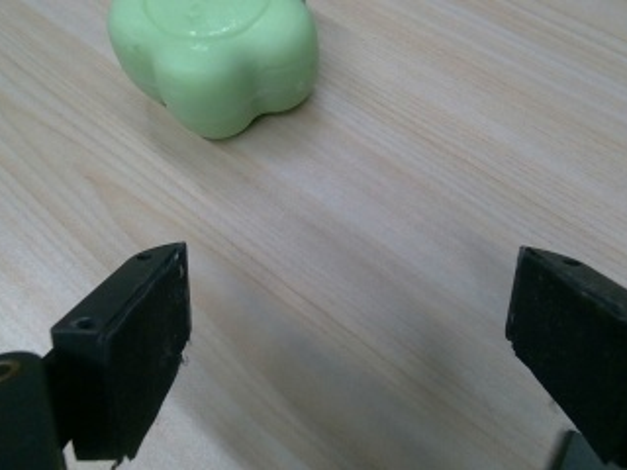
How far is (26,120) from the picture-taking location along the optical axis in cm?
15.3

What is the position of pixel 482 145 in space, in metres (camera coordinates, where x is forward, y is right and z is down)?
(0.148, 0.058, -0.031)

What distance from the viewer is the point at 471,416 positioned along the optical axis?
0.120 metres

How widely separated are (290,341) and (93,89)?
0.391 feet

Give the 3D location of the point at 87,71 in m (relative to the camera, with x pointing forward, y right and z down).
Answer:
(0.160, -0.086, -0.062)

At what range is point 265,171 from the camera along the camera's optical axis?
145 millimetres

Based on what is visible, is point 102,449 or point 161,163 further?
point 161,163

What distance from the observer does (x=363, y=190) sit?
14.3cm

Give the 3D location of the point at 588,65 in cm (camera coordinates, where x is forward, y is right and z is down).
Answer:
(15.7, 10.2, -6.3)

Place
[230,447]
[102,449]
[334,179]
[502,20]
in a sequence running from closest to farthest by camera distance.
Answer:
1. [102,449]
2. [230,447]
3. [334,179]
4. [502,20]

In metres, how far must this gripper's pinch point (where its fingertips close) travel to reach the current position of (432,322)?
0.038

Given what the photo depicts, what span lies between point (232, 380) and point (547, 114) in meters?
0.139

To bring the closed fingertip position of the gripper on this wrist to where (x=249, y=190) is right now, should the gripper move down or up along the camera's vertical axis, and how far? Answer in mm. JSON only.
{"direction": "up", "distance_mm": 21}

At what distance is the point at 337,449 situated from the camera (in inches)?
4.63

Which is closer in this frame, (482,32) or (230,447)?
(230,447)

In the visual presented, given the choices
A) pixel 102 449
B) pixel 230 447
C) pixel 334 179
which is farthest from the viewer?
pixel 334 179

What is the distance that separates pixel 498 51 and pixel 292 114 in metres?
0.082

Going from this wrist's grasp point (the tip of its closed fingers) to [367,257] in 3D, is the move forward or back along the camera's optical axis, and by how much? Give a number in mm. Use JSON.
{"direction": "forward", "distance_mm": 23}

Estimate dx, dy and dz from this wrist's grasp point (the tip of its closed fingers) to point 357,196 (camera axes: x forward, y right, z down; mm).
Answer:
(30, 8, -19)

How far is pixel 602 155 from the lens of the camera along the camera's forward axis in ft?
0.479

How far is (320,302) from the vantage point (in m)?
0.131

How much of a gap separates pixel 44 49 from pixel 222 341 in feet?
0.445

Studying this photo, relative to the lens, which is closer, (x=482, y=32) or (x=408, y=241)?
(x=408, y=241)

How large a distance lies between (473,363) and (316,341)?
46 mm

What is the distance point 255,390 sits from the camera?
123 millimetres

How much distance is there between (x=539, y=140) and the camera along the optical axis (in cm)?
14.8
